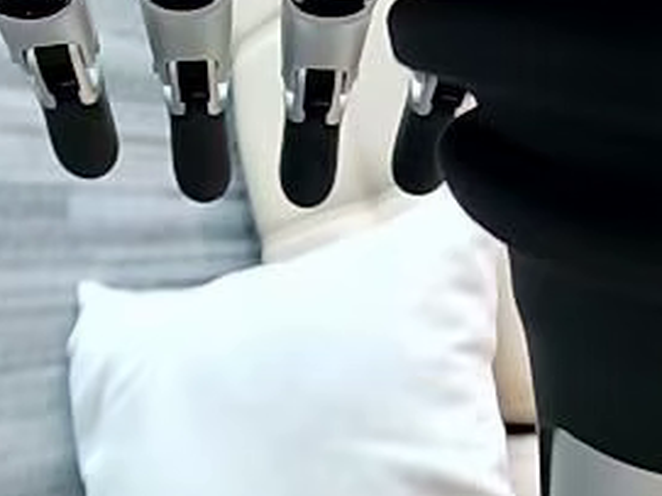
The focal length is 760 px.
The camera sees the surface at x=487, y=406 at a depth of 20in.
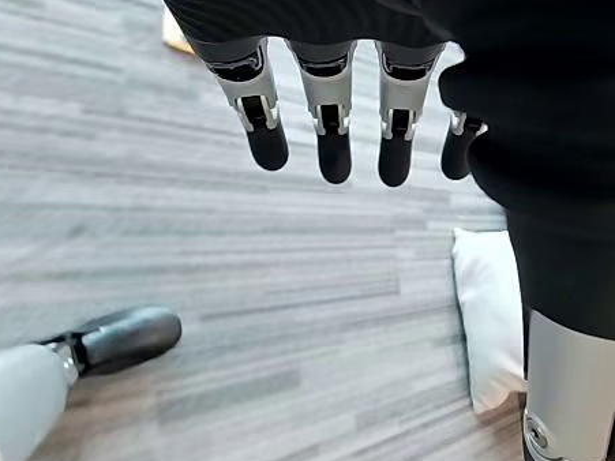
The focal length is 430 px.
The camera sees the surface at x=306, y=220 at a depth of 29in.
